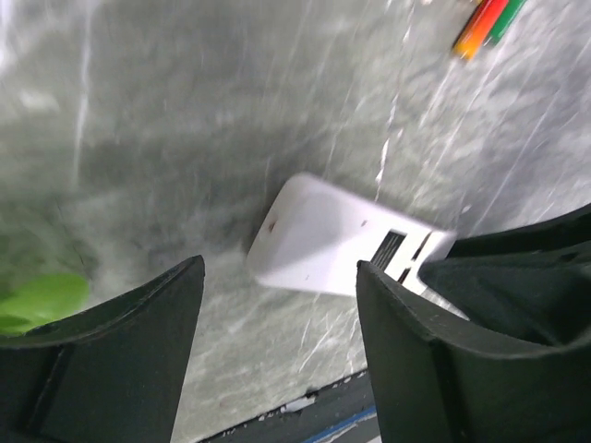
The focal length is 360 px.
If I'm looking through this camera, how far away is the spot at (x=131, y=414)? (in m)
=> 0.083 m
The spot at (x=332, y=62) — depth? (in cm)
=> 15.1 cm
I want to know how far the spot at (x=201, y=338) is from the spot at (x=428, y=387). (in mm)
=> 144 mm
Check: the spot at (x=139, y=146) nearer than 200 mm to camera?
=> Yes
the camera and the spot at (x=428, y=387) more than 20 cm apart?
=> No
